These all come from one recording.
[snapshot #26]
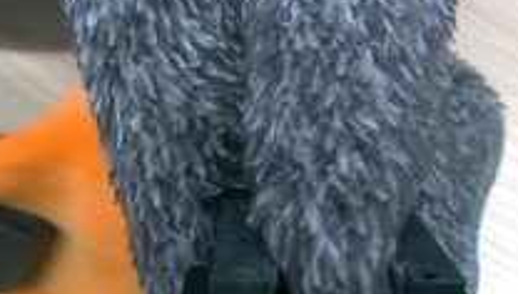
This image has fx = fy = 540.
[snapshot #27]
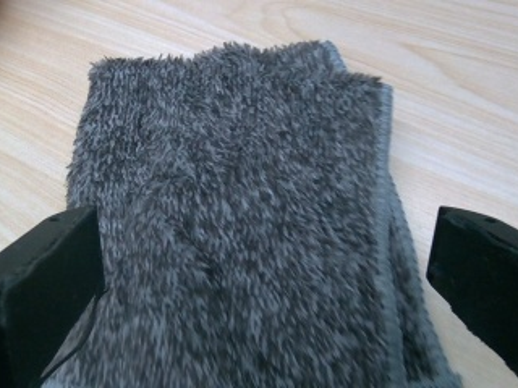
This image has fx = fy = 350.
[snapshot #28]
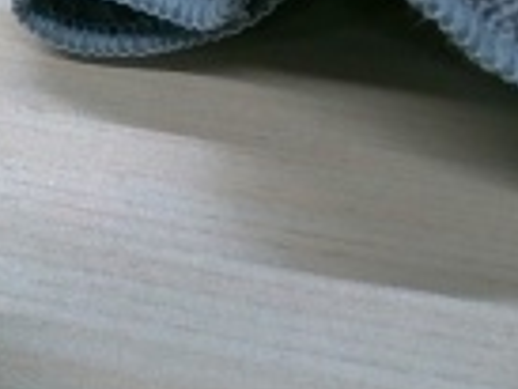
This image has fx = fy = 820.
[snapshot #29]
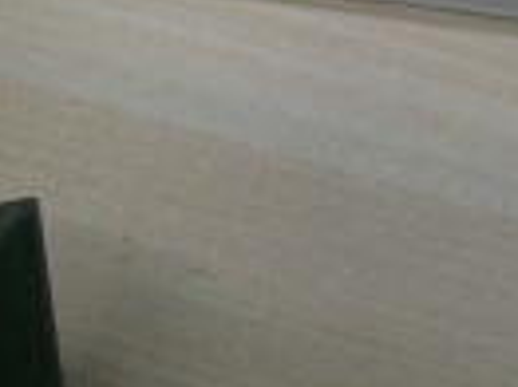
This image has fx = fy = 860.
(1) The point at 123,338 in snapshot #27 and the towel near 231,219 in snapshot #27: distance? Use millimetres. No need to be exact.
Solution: I get 56 mm.
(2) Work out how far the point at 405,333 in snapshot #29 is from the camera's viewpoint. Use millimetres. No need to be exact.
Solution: Depth: 98 mm.
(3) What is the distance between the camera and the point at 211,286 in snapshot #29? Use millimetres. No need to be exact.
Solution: Around 105 mm.
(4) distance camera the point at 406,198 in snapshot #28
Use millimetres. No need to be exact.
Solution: Depth: 118 mm.
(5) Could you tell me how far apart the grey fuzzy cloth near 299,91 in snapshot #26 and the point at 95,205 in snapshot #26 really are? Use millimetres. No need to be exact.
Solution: Best guess: 49 mm.
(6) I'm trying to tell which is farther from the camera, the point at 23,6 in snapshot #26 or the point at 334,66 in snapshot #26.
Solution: the point at 23,6 in snapshot #26
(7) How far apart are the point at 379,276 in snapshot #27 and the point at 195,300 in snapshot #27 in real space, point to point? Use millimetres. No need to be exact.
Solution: My estimate is 65 mm.
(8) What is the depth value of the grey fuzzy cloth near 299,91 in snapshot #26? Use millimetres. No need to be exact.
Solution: 83 mm, roughly.
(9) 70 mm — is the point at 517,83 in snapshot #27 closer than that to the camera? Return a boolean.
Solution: False
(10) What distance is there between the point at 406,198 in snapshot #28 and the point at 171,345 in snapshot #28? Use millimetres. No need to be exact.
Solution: Somewhere around 39 mm.
